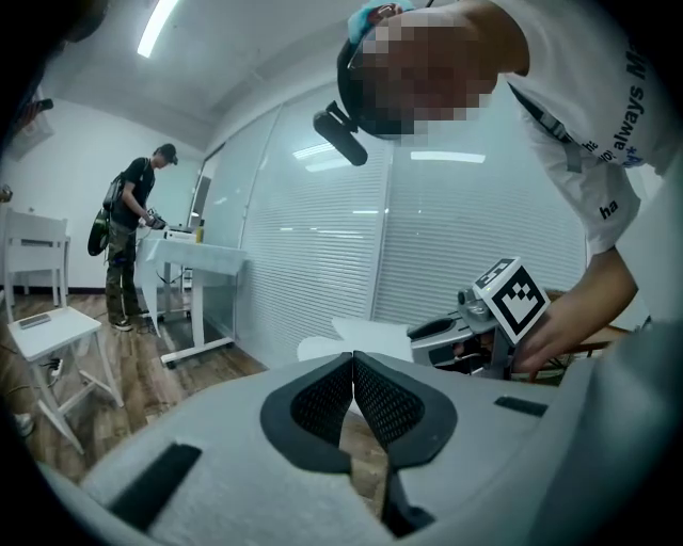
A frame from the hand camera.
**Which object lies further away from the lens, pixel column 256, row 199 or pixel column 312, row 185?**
Pixel column 256, row 199.

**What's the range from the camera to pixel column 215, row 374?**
Around 720 millimetres.

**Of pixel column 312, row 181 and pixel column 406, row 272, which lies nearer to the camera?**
Pixel column 406, row 272.

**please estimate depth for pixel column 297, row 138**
Around 962 millimetres.

